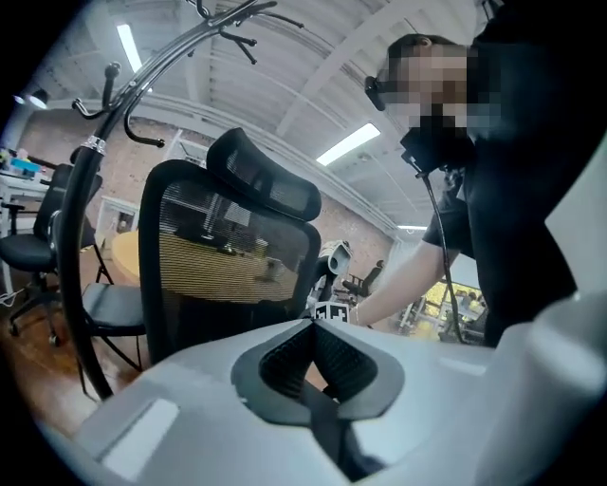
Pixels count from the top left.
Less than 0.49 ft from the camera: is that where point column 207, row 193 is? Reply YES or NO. NO
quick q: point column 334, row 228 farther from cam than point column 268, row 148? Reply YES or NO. YES
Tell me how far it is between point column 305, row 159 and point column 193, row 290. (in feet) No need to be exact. around 10 ft
